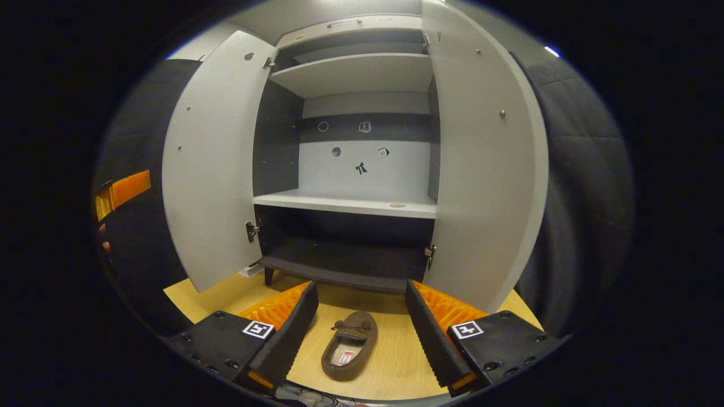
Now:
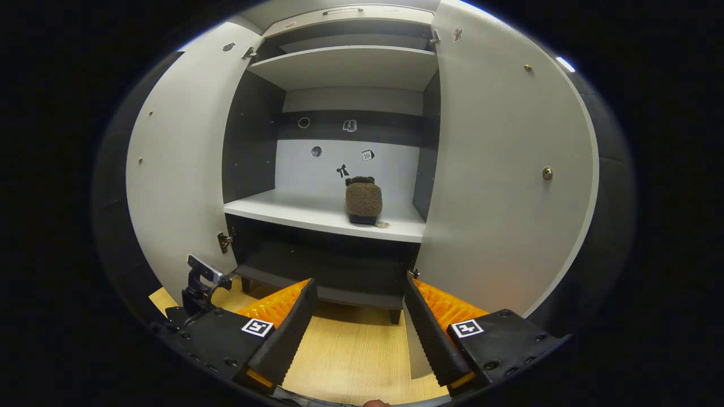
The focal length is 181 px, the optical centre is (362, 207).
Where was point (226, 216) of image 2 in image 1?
[255, 207]
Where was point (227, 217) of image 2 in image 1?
[256, 208]
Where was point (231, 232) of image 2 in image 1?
[258, 223]
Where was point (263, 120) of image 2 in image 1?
[286, 125]
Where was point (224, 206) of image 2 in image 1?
[254, 198]
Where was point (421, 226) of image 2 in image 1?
[433, 206]
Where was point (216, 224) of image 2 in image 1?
[246, 213]
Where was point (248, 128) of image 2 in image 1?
[273, 131]
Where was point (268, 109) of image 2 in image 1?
[289, 115]
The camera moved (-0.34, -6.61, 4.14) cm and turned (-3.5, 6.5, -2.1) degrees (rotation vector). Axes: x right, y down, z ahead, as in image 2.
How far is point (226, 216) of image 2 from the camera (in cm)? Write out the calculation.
In image 1: (255, 207)
Lens distortion: too large to triangulate
Estimated depth ≈ 37.0 cm
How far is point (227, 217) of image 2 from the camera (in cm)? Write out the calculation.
In image 1: (256, 208)
Lens distortion: too large to triangulate
Estimated depth ≈ 37.5 cm
